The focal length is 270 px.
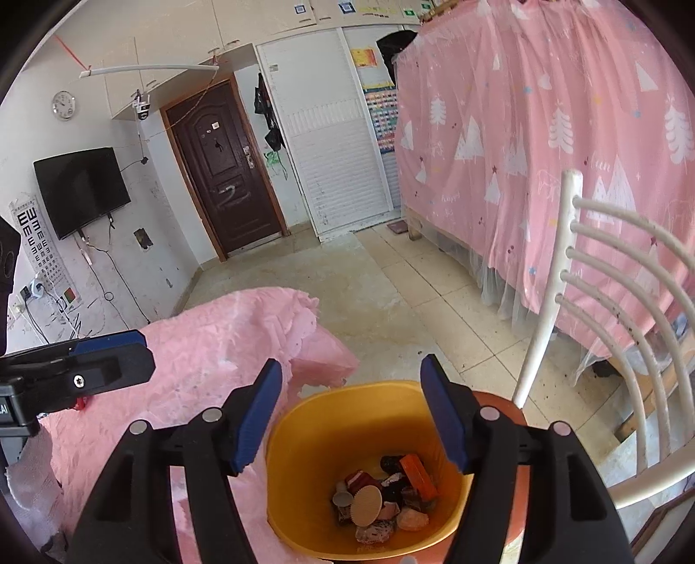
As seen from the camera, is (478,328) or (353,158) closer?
(478,328)

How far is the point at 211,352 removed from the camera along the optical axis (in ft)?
0.842

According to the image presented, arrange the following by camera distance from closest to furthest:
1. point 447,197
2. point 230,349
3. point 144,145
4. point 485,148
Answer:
point 230,349 < point 485,148 < point 447,197 < point 144,145

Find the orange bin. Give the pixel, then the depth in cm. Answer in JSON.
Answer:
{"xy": [304, 438], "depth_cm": 31.9}

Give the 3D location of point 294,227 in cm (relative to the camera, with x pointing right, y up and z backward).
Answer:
(-62.5, 79.2, -295.1)

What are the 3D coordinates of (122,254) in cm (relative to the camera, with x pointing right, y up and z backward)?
(-169.7, 30.9, -144.3)

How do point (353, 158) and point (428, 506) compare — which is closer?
point (428, 506)

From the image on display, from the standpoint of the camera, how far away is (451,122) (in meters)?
1.100

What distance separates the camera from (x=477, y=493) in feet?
0.143

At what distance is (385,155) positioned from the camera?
218.8 centimetres

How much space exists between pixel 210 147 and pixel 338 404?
2999 millimetres

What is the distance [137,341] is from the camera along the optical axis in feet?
0.437

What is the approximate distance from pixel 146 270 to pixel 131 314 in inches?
19.25

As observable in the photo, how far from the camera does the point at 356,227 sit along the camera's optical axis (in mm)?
2473

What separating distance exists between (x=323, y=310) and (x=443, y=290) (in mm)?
711

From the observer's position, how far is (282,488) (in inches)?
10.28

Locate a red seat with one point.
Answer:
(521,488)

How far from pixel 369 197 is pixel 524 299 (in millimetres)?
1814

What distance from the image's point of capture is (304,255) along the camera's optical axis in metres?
2.338
